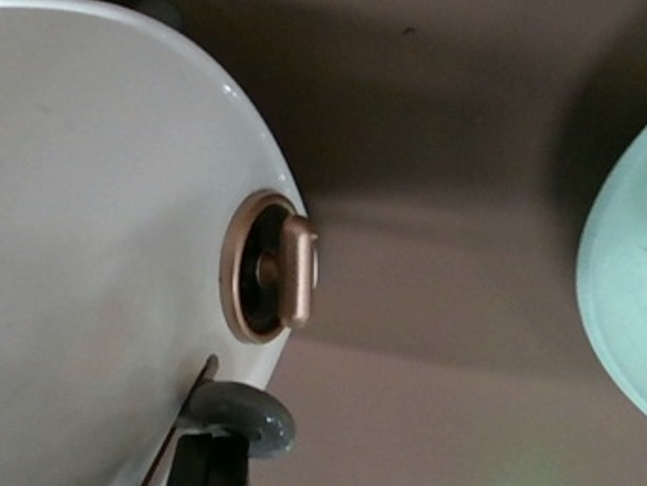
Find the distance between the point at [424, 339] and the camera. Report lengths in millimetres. 272 mm
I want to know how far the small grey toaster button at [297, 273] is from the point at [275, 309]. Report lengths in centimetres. 1.2 cm
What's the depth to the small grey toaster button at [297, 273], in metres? 0.185 m
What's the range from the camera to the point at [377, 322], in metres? 0.275 m
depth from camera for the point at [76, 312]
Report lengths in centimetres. 13.9 cm
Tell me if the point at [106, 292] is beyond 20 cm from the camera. No
